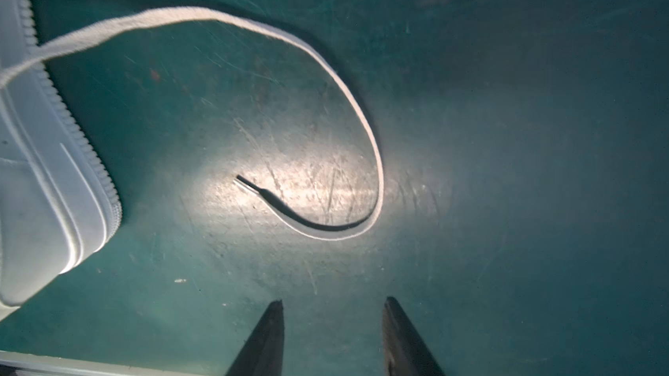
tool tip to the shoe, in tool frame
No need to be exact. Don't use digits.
Seven inches left, zero inches up and three inches forward.
